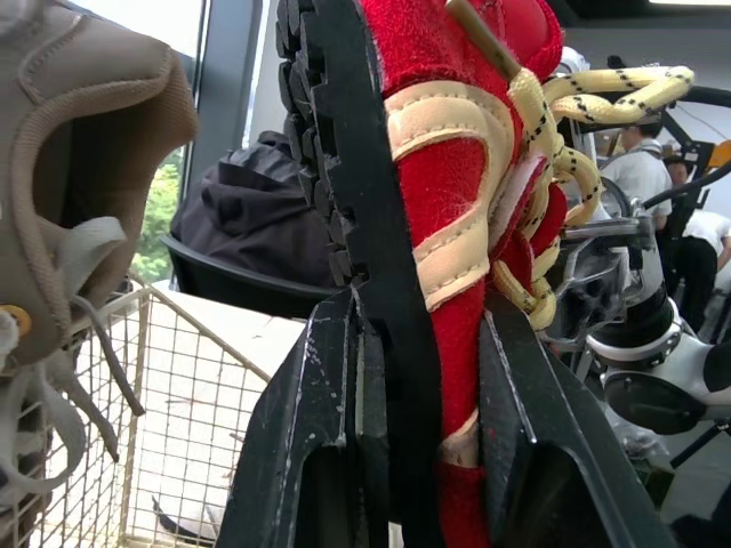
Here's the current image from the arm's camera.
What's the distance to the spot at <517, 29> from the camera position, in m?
0.091 m or so.
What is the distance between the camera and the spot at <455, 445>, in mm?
73 mm or so.
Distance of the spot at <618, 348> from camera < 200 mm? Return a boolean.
False
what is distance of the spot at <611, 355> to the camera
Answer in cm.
I'd estimate 34.4 cm.
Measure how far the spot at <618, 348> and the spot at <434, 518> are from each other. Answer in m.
~0.315 m
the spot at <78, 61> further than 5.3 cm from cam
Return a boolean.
True
